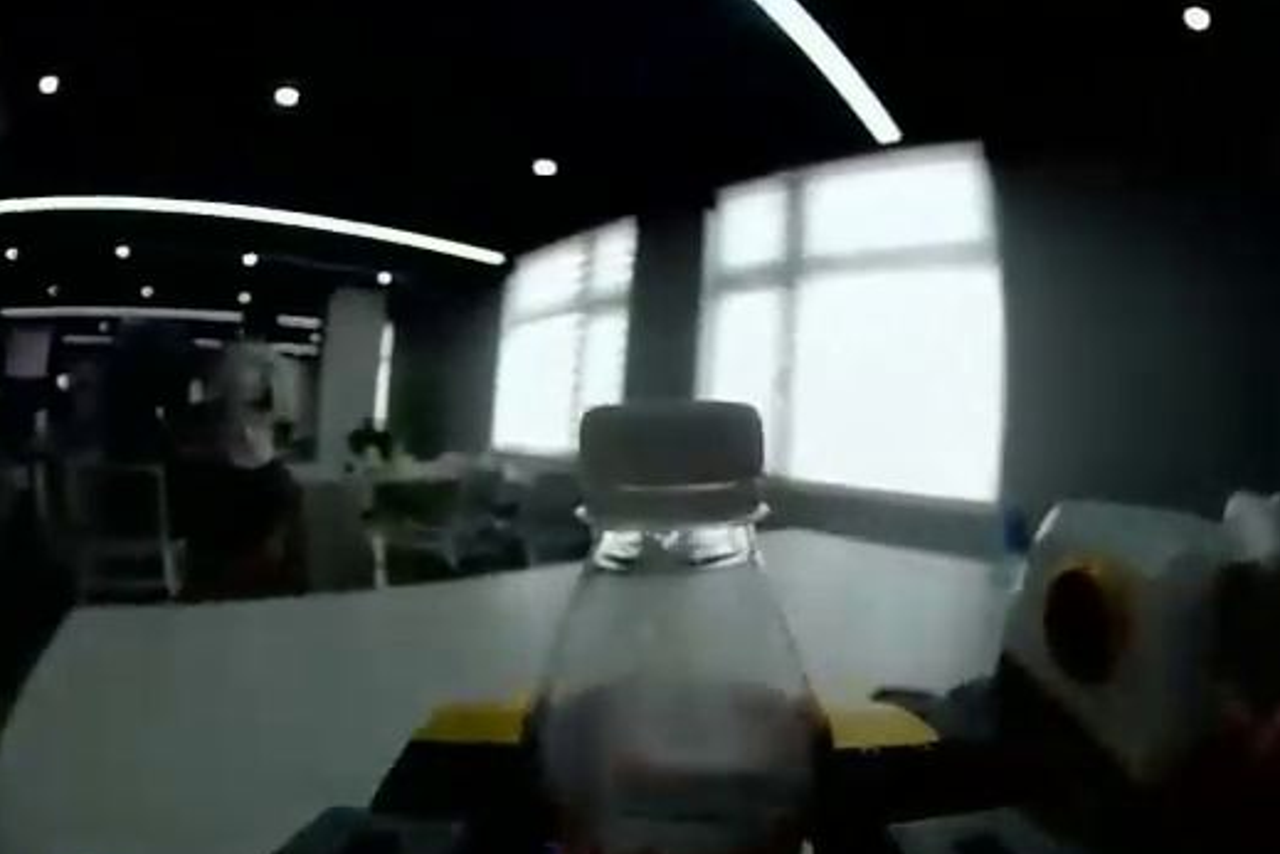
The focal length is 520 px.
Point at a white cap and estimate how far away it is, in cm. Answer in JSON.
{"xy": [662, 460], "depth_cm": 7.9}
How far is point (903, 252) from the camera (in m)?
2.21
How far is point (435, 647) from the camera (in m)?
0.73
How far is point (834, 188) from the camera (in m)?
2.44
